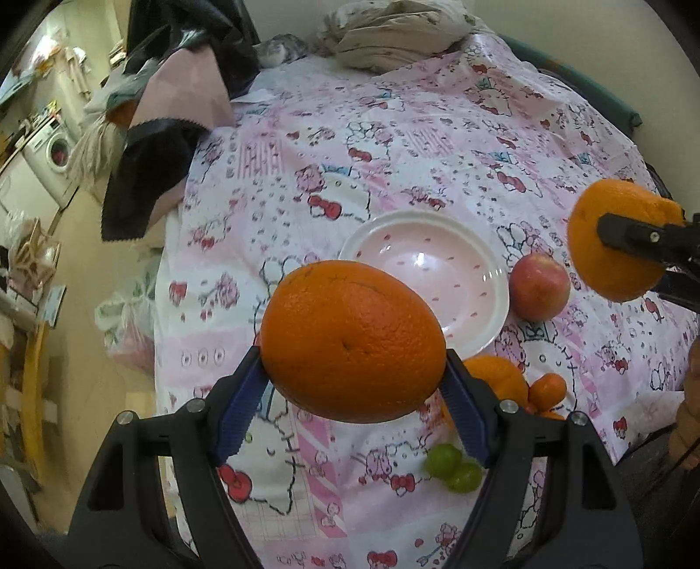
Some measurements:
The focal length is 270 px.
checking depth order, the point at (274, 209) or the point at (345, 88) nearer the camera? Use a full sentence.
Looking at the point at (274, 209) and the point at (345, 88), what sits nearer the lens is the point at (274, 209).
When you look at this photo, can you tell me which of the two, the point at (272, 477) or the point at (362, 299), is positioned farther away from the camera that took it? Use a full sentence.
Seen from the camera, of the point at (272, 477) and the point at (362, 299) the further one is the point at (272, 477).
Please tell me the depth of the point at (180, 366) as seen from the camera. Use a full sentence.
In this image, the depth of the point at (180, 366) is roughly 24.7 centimeters.
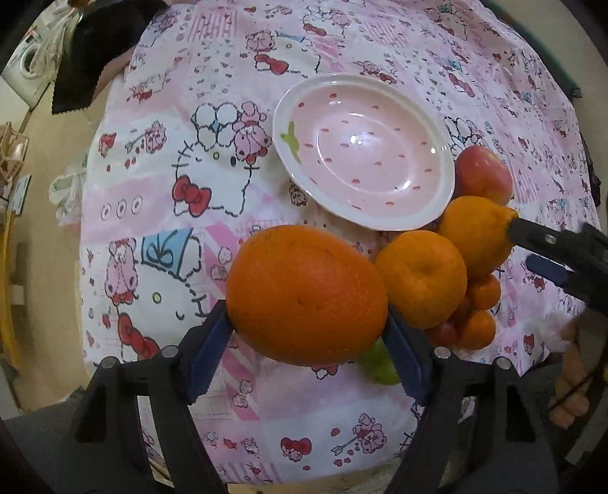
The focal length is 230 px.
checking depth order, the point at (389, 91) or the point at (219, 379) nearer the camera? Use a full sentence.
Looking at the point at (389, 91) and the point at (219, 379), what sits nearer the lens is the point at (219, 379).
When you look at this photo, can you tell me which of the two, the point at (145, 114) or the point at (342, 440), is positioned farther away from the camera that took it? Use a full sentence.
Seen from the camera, of the point at (145, 114) and the point at (342, 440) the further one is the point at (145, 114).
Please tell me the depth of the point at (206, 162) as seen from the camera. Use a full sentence.
In this image, the depth of the point at (206, 162) is roughly 20.0 centimeters.
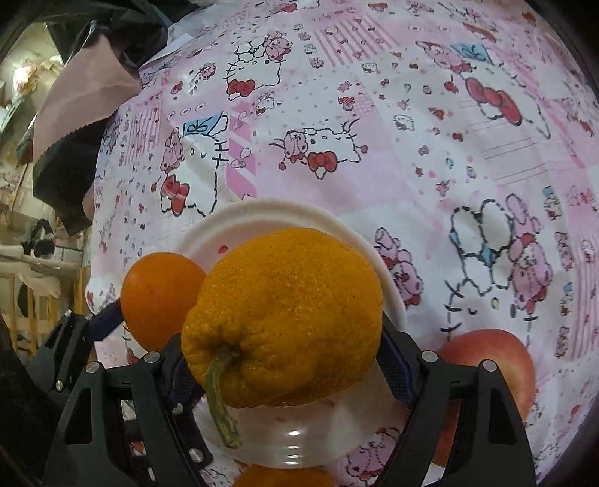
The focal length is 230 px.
checking depth order, the point at (230, 161) or the point at (167, 87) nearer the camera? Use a full sentence.
Looking at the point at (230, 161) and the point at (167, 87), what sits nearer the lens is the point at (230, 161).
When you look at this photo, can you tell me which of the two, the point at (157, 298) or the point at (368, 300), is positioned farther away from the camera that took it? Use a full sentence.
Seen from the camera, of the point at (157, 298) and the point at (368, 300) the further one is the point at (157, 298).
Please tell me the depth of the point at (124, 167) as seen from the camera. Use a full sentence.
In this image, the depth of the point at (124, 167) is roughly 27.7 centimeters.
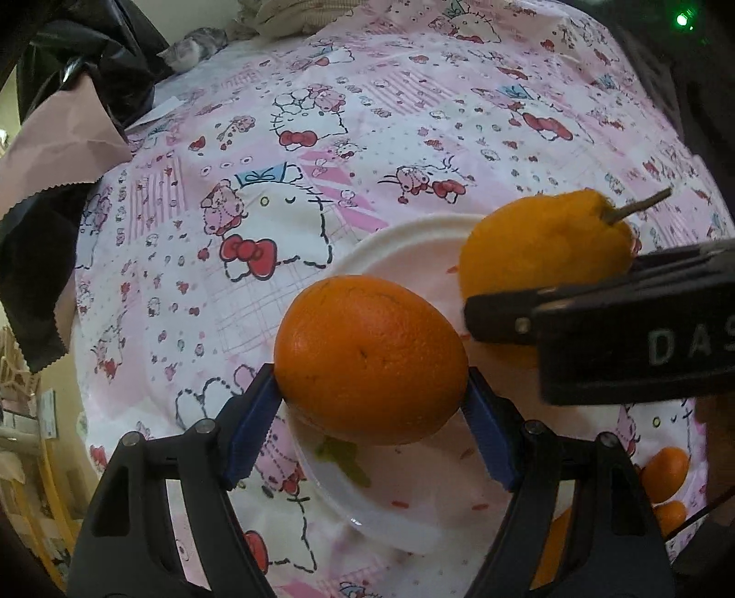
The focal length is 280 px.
checking depth order, the point at (349, 54) or the point at (259, 341) nearer the camera? Use a full sentence.
Looking at the point at (349, 54) and the point at (259, 341), what sits nearer the lens is the point at (259, 341).
When you look at this photo, can you tell me which of the two, the point at (449, 267) or the point at (230, 193), is positioned farther away from the camera that took it? Use a full sentence.
Seen from the camera, of the point at (449, 267) and the point at (230, 193) the further one is the point at (230, 193).
Please tell me the depth of the point at (485, 240) as seen from the camera. Use a full sentence.
In this image, the depth of the point at (485, 240) is roughly 11.1 centimeters.
